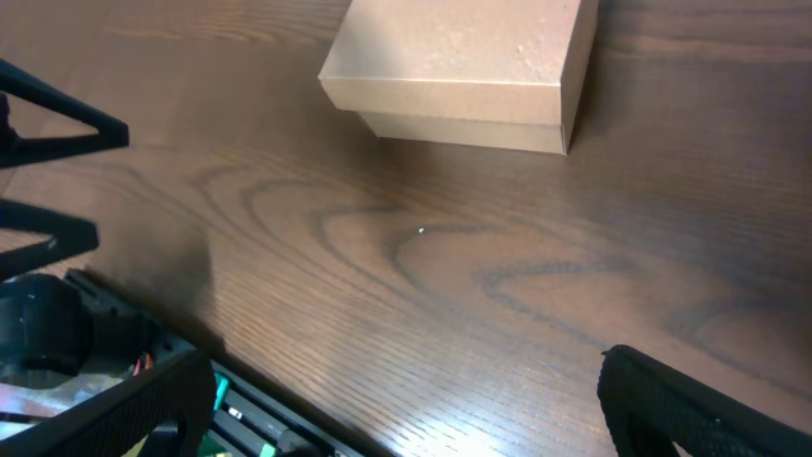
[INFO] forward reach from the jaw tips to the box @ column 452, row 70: 9.5 in
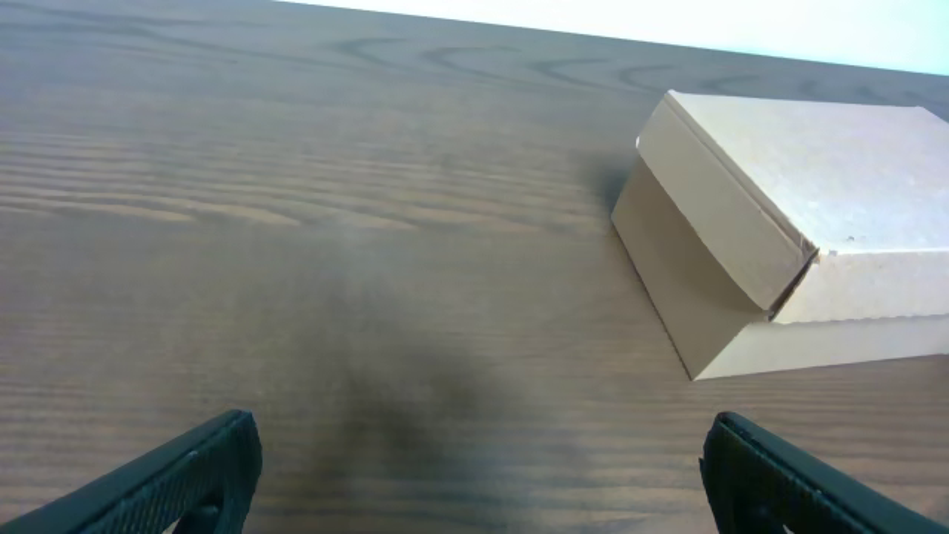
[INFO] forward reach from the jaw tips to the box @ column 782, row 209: 4.8 in
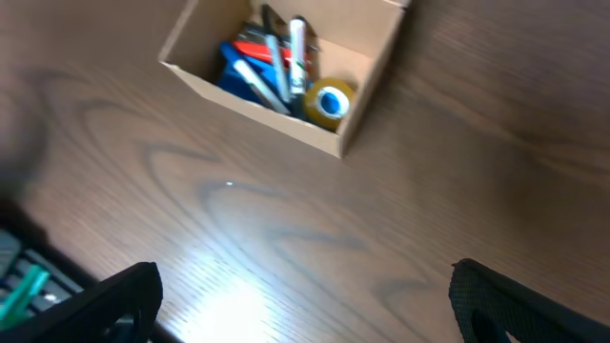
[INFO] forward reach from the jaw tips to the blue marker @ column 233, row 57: 12.0 in
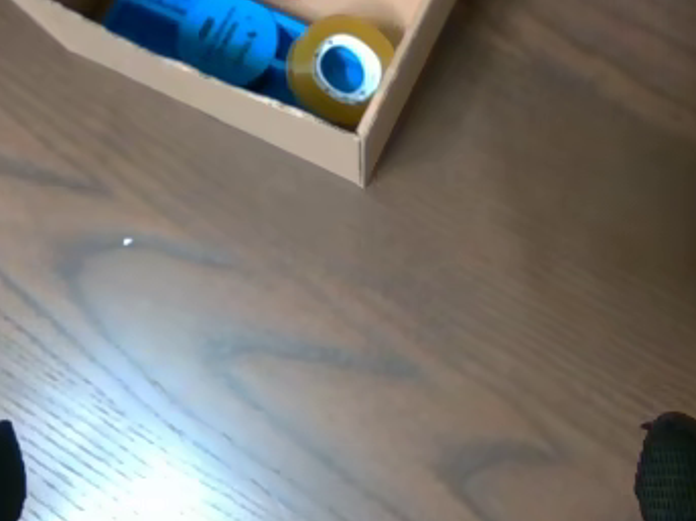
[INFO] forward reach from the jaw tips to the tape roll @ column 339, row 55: 10.7 in
